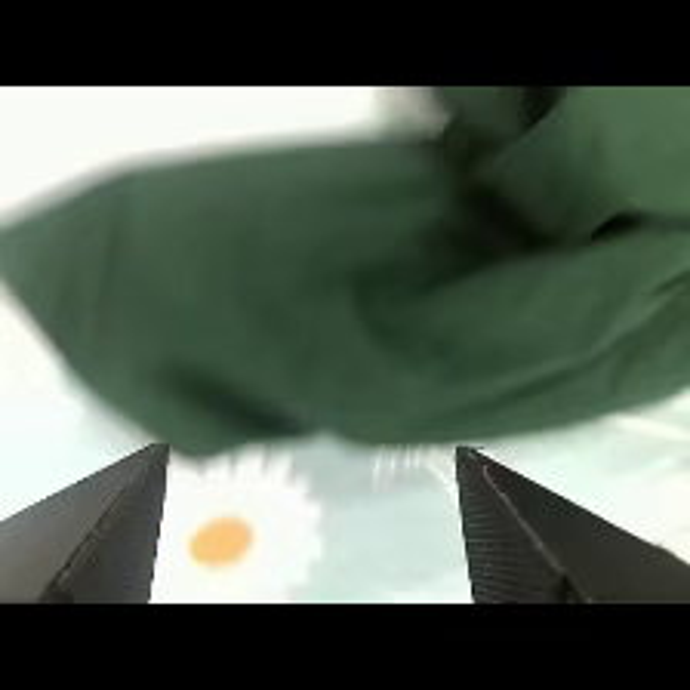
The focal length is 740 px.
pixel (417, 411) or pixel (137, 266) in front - pixel (137, 266)
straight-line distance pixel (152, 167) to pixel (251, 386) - 0.118 meters
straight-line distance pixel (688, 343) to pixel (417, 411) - 0.172 meters
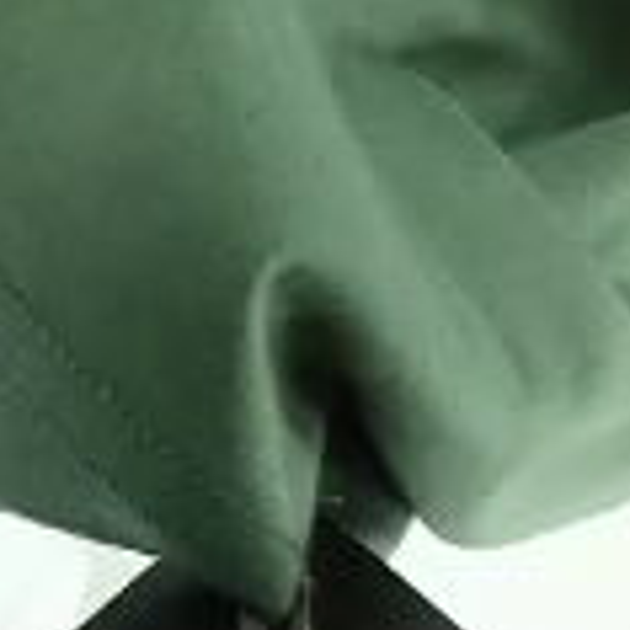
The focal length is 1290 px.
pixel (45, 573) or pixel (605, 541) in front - pixel (45, 573)
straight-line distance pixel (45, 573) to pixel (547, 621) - 0.229 meters
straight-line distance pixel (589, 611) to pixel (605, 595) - 0.010 meters
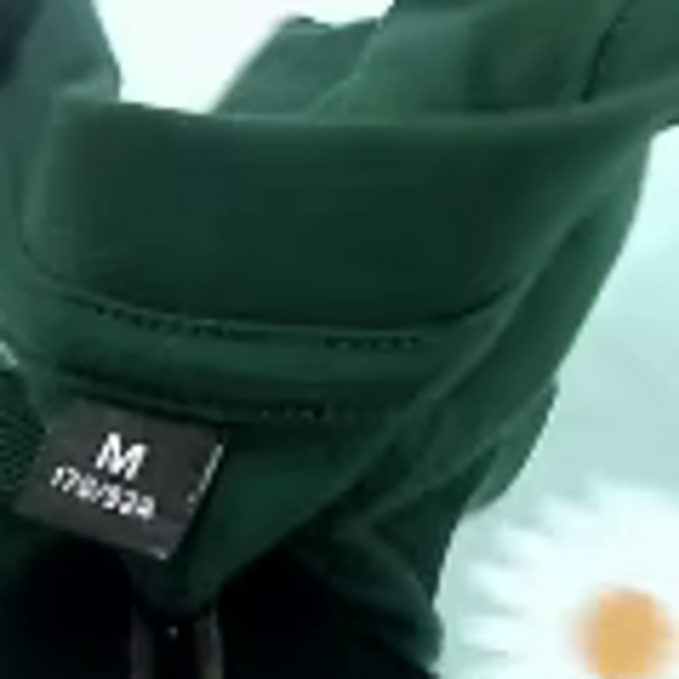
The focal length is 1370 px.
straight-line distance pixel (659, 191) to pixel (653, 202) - 0.006 meters
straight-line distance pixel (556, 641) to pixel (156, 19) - 0.297 meters
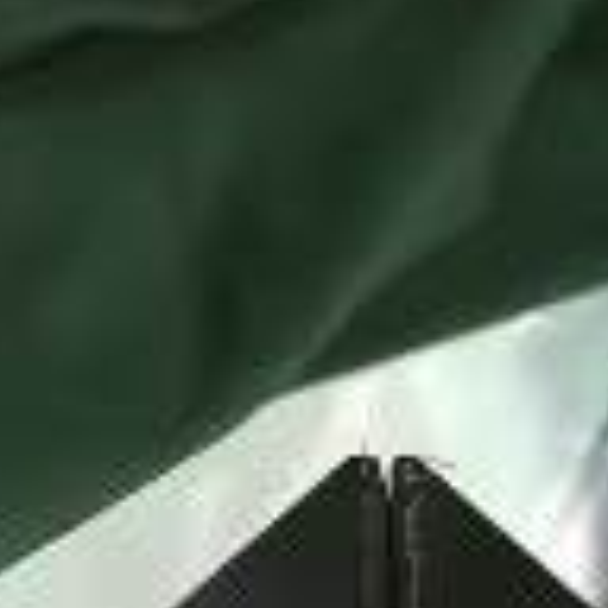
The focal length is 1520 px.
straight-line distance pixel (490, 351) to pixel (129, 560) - 0.178 meters
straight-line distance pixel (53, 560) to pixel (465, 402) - 0.182 meters
